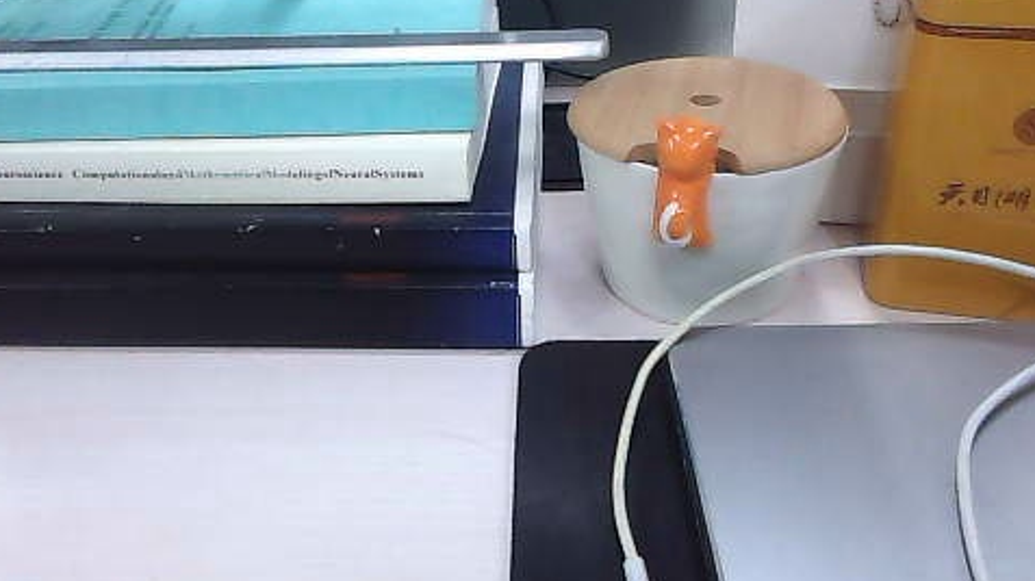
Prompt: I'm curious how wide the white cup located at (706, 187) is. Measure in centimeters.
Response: My estimate is 9.0 cm.

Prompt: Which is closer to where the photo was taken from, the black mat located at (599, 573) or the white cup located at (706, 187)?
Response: That would be the black mat.

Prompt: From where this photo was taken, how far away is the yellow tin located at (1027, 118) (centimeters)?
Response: I'd estimate 34.6 cm.

